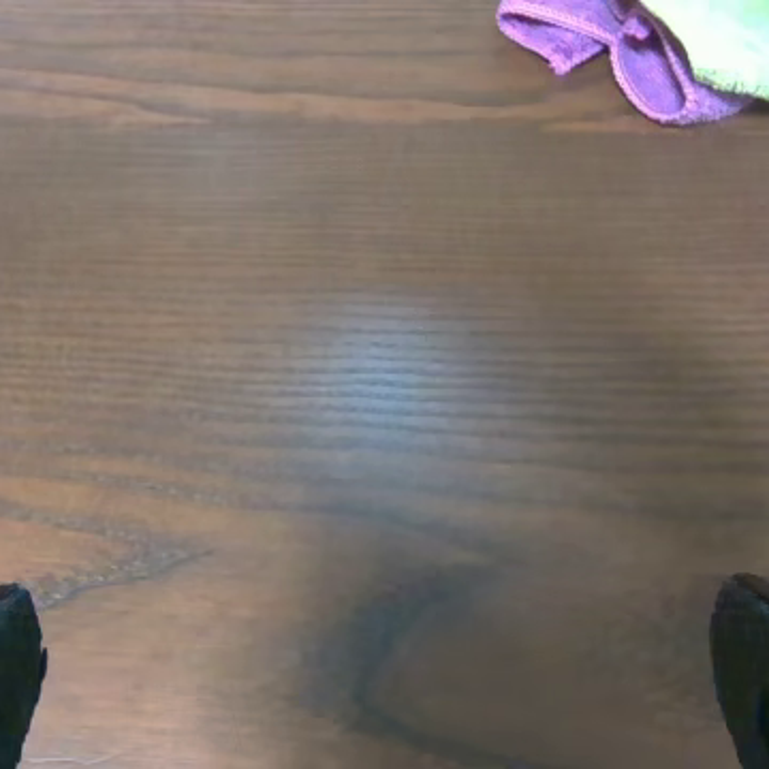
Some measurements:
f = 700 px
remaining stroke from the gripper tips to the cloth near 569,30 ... 261 millimeters.
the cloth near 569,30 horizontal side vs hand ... Right.
